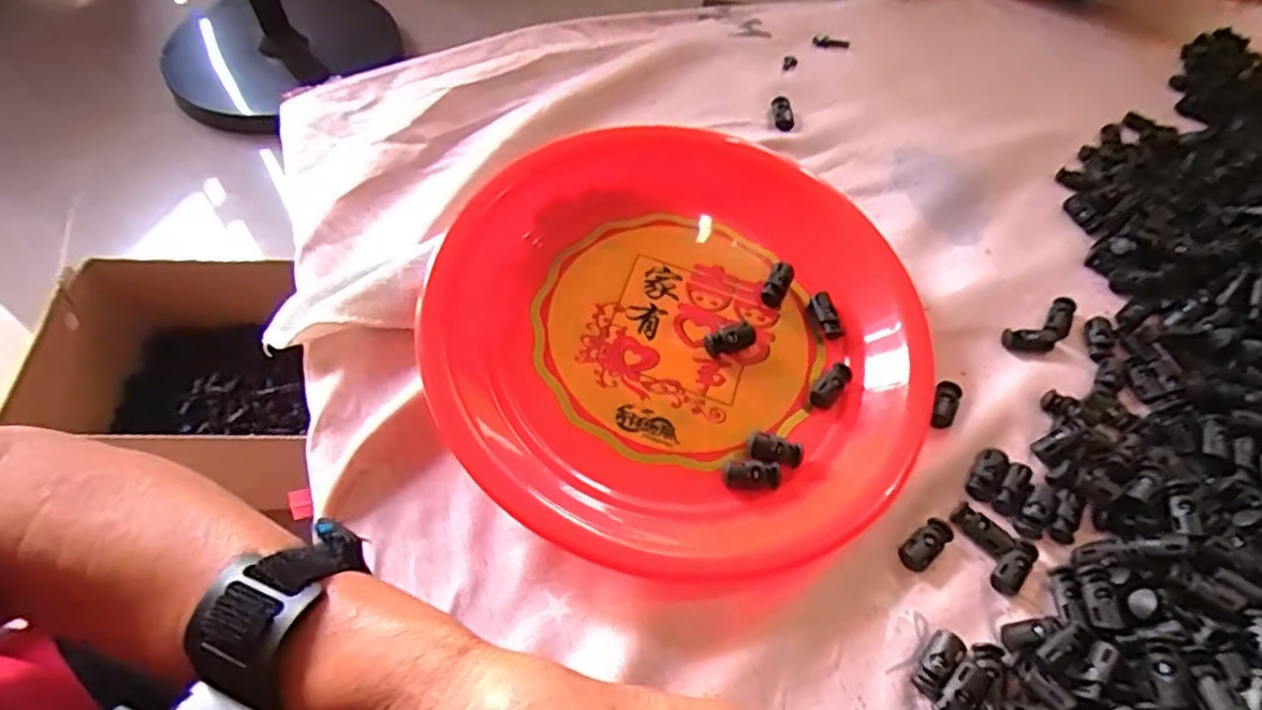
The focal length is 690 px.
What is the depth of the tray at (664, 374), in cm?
36.9
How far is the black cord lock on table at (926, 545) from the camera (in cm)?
32.6
